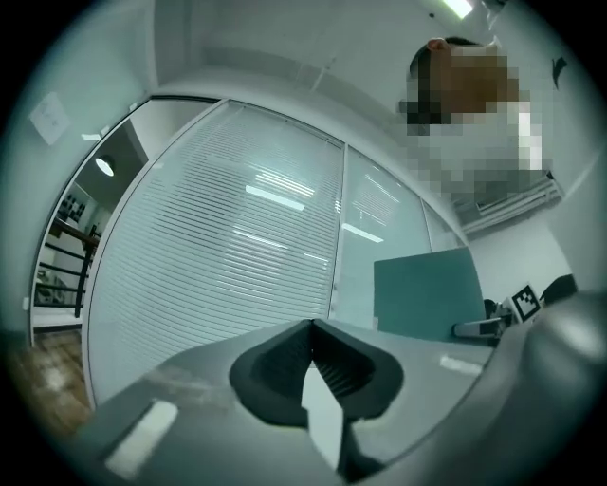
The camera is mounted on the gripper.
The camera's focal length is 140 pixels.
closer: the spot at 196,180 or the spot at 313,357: the spot at 313,357
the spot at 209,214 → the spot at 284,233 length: 33.1 cm
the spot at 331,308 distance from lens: 59.6 cm
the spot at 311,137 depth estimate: 89.5 cm
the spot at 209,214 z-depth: 52.2 cm
